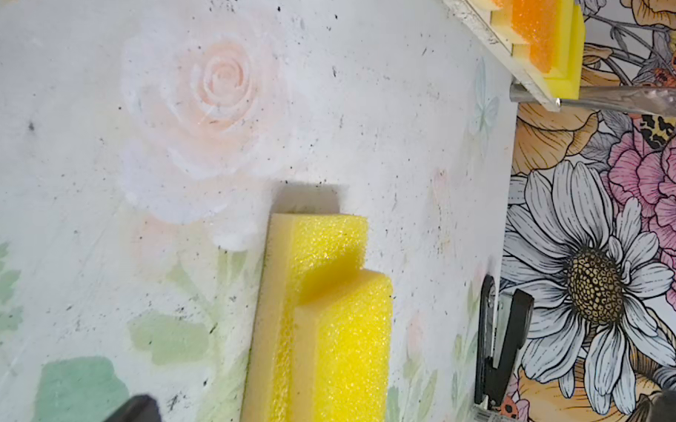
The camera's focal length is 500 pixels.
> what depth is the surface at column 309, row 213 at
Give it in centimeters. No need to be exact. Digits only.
30
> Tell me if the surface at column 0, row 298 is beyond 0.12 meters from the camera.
yes
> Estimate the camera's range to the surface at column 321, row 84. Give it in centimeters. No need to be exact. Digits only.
29
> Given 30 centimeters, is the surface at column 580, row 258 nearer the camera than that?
no
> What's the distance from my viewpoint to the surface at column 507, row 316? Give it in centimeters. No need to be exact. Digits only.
64
